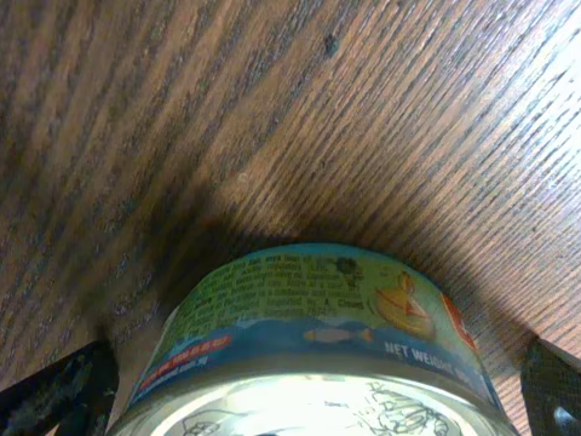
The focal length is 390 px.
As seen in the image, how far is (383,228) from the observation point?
78mm

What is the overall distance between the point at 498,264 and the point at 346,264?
3.5 cm

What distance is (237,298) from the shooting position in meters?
0.066

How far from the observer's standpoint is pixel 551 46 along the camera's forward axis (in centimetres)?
5.9

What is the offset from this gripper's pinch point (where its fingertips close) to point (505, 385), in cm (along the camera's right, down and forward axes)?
(4.8, 0.9, 0.2)

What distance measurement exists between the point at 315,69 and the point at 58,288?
75 millimetres

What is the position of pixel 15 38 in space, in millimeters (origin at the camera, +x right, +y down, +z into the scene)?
(-44, -29, 67)

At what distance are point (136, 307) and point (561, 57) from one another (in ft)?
0.322

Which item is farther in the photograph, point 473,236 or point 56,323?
point 56,323

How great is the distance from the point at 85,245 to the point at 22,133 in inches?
0.96

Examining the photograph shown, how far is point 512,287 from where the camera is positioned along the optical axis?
0.083 metres

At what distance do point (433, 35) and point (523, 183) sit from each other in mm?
33

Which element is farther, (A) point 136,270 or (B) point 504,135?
(A) point 136,270

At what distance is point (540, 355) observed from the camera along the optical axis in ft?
0.260

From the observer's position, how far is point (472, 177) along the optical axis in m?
0.071

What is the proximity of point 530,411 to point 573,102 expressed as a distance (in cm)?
6.5

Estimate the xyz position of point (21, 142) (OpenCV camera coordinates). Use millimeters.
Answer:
(-49, -14, 76)

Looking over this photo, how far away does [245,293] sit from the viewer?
67 mm

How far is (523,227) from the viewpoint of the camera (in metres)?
0.076

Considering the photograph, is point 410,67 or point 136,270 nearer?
point 410,67

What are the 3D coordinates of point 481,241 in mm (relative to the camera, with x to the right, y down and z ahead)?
(39, 5, 78)

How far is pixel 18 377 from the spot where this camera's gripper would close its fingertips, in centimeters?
8.0

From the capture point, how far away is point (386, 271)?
0.240ft

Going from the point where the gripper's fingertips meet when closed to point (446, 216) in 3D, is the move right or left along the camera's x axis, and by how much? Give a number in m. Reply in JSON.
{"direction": "right", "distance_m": 0.023}
